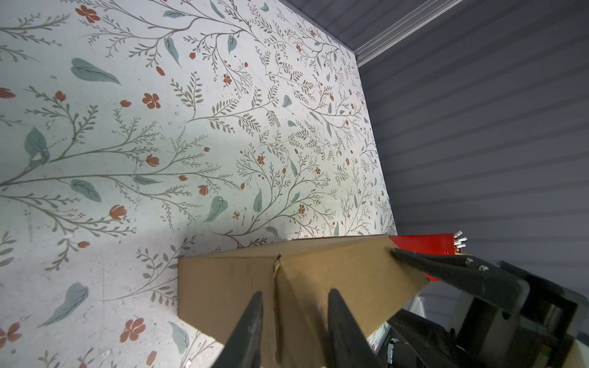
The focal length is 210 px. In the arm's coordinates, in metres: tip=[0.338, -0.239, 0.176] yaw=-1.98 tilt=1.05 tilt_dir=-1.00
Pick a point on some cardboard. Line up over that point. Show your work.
Cardboard: at (295, 270)
Spot straight below the gripper: (280, 301)
Error right in the image ≈ 0.007 m
Error up in the image ≈ 0.013 m
Image right, in the arm's axes = (cos(yaw), sin(yaw)) = (cos(-1.98), sin(-1.98)) = (-0.398, -0.917)
Image up, in the arm's axes = (-sin(yaw), cos(yaw)) = (0.917, -0.398)
Move = error right * image right + error up * image up = 0.007 * (-0.398, -0.917) + 0.013 * (0.917, -0.398) = (0.009, -0.012) m
Target = tip + move = (0.338, -0.239) + (0.009, -0.012) = (0.347, -0.251) m
Length of the move = sqrt(0.009^2 + (-0.012)^2) = 0.015 m
Lined up to begin with (within 0.02 m)? 0.015 < 0.02, so yes
